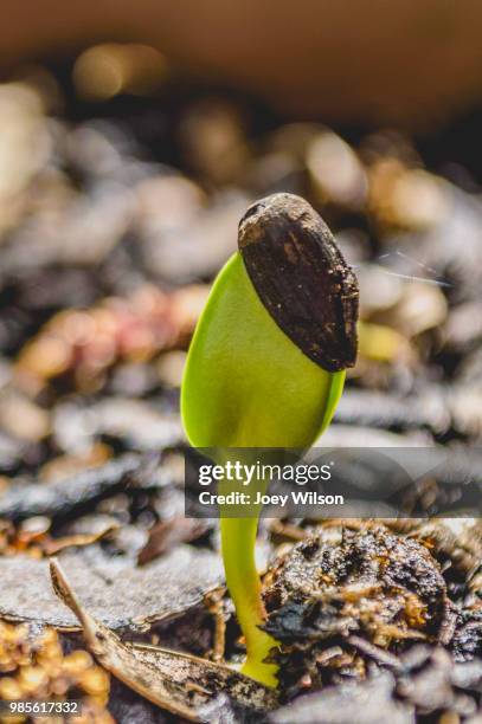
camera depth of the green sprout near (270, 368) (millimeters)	81
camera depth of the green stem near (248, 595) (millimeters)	84
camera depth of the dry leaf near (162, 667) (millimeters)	82
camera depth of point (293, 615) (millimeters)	80
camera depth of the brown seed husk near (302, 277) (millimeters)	79
